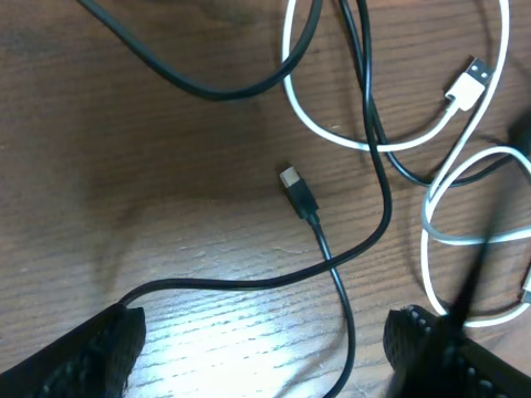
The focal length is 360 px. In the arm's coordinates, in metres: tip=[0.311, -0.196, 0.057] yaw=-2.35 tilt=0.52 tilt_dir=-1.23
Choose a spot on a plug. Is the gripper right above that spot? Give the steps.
Plug: pixel (467, 88)
Where the gripper would land: (228, 276)
Error right in the picture ≈ 0.117 m
Error up in the picture ≈ 0.090 m
Picture right, in the arm's axes = (cos(yaw), sin(yaw)) = (cos(-2.35), sin(-2.35)) = (-0.703, -0.711)
Picture up, in the arm's axes = (-sin(yaw), cos(yaw)) = (0.711, -0.703)
Move = error right · picture right + error up · picture up = 0.117 · (-0.703, -0.711) + 0.090 · (0.711, -0.703) = (-0.018, -0.146) m
New position = tip + move = (0.311, -0.196) + (-0.018, -0.146) = (0.293, -0.342) m
Distance to move = √((-0.018)² + (-0.146)²) = 0.147 m
Lined up (within 0.02 m)? 0.147 ≥ 0.02, so no
